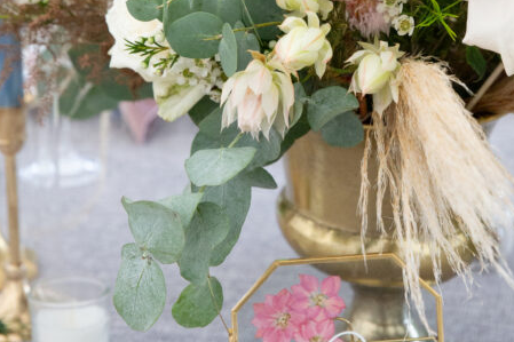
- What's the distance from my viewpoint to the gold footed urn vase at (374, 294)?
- Depth: 83.6 centimeters.
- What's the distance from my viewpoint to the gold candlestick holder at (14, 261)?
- Depth: 97.0 centimeters.
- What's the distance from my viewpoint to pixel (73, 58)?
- Depth: 91.0 centimeters.
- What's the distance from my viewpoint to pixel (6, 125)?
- Depth: 96.0 centimeters.
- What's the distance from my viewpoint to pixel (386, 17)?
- Depth: 76.2 centimeters.
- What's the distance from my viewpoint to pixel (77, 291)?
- Depth: 91.2 centimeters.
